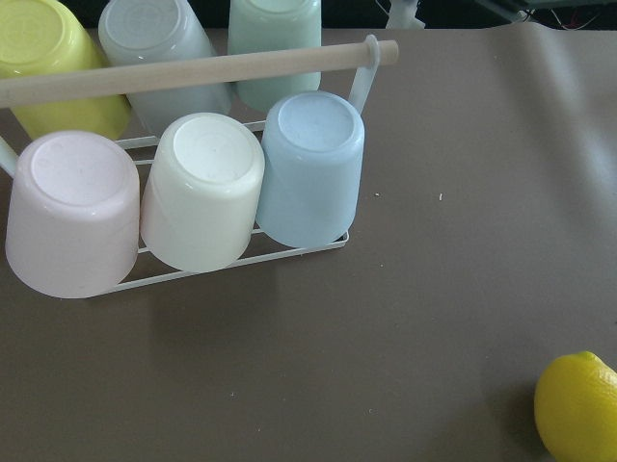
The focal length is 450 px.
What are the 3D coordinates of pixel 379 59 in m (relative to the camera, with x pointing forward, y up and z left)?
(0.248, 0.097, -0.039)

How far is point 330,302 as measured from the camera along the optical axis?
38.0 cm

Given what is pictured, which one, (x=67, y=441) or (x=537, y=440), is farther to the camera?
(x=537, y=440)

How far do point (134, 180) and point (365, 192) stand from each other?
0.233m

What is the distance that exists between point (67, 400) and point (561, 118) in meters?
0.534

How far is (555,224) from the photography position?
0.436 meters

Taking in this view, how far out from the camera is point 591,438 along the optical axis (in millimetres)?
324

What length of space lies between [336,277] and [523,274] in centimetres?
17.5

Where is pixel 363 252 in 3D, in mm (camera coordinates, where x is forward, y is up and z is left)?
(399, -17, -49)

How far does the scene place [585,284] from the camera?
41.9cm

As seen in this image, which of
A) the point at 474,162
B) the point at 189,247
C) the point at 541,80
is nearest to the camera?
the point at 189,247

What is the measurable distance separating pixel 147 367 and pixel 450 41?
447mm

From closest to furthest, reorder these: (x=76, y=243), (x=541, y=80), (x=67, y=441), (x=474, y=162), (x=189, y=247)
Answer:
(x=76, y=243) → (x=189, y=247) → (x=67, y=441) → (x=474, y=162) → (x=541, y=80)

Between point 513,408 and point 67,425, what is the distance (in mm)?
348

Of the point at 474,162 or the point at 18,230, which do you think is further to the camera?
the point at 474,162

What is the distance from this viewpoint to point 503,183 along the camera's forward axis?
44.3cm

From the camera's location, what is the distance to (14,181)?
216 millimetres

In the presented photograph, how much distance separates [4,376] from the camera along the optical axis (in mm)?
328

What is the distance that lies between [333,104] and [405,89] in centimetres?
23.8

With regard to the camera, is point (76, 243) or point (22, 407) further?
point (22, 407)

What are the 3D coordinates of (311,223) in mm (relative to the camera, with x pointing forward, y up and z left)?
(281, 6, -2)

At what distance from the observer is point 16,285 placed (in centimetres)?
35.0

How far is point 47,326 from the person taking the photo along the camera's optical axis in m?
0.343
